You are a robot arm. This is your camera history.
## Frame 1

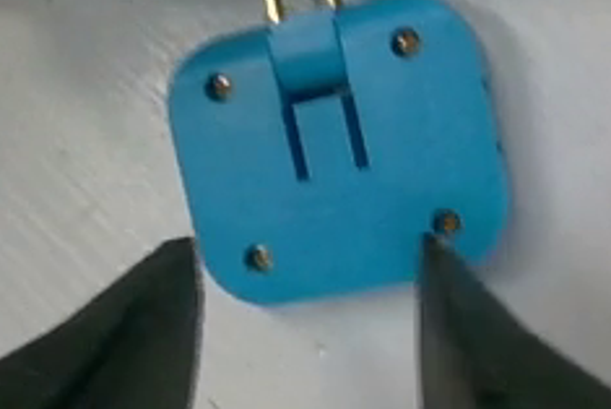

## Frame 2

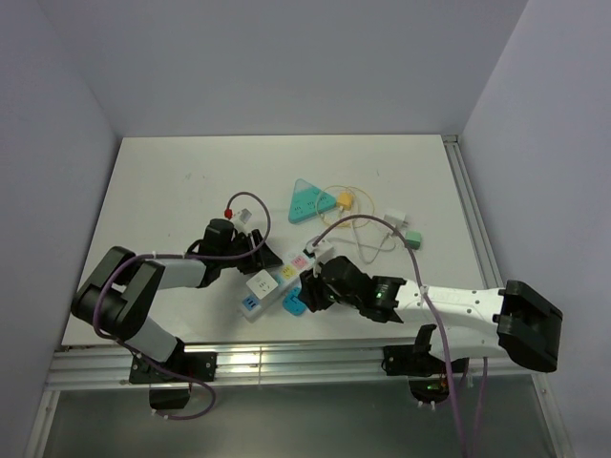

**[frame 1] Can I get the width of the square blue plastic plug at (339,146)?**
2.5 inches

